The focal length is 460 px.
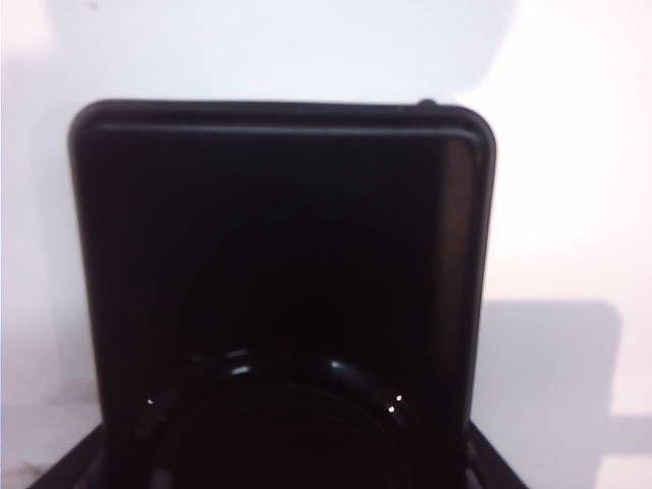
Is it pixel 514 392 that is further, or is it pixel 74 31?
pixel 514 392

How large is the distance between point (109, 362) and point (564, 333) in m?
0.09

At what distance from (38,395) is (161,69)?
74 millimetres

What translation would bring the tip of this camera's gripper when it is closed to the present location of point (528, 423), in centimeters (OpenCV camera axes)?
(5.3, 0.3, 0.9)

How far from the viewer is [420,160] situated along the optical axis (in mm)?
72

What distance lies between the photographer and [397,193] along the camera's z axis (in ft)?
0.24

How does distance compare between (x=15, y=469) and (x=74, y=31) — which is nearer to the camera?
(x=74, y=31)

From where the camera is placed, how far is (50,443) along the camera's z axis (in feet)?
0.34

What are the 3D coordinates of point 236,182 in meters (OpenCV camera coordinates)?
(-0.015, -0.009, 0.072)

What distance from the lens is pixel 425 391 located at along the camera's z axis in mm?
82

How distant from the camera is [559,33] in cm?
8.3

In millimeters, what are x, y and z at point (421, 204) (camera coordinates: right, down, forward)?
(14, -6, 74)

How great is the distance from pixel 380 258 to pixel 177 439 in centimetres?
4.6

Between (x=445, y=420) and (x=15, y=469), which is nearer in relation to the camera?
(x=445, y=420)

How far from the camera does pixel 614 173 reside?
9.0cm

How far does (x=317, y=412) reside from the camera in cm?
7.8

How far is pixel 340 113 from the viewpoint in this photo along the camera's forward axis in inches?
2.86

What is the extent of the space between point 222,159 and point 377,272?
0.03 meters

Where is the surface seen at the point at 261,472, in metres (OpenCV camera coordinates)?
(-0.012, 0.039, 0.080)

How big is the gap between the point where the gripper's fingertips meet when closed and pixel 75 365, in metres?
0.05

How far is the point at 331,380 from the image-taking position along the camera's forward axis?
78 millimetres

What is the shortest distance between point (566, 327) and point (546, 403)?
0.061ft

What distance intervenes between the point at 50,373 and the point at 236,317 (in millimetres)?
51

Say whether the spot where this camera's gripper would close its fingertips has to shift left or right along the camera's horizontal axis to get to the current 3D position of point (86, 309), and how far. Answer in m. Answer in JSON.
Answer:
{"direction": "left", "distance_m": 0.041}
